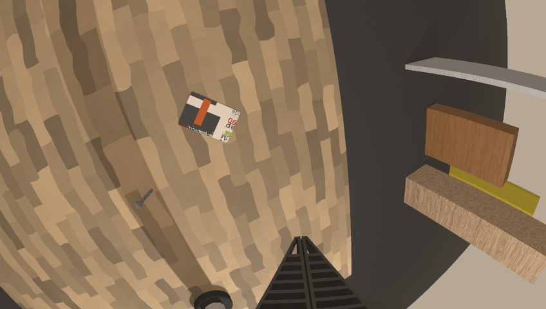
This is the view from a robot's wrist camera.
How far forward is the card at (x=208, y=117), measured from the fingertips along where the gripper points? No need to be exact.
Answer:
10 in
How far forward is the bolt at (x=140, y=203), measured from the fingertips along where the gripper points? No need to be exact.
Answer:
7 in
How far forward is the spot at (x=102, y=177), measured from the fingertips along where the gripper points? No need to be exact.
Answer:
7 in
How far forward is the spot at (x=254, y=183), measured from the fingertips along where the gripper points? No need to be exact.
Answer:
10 in
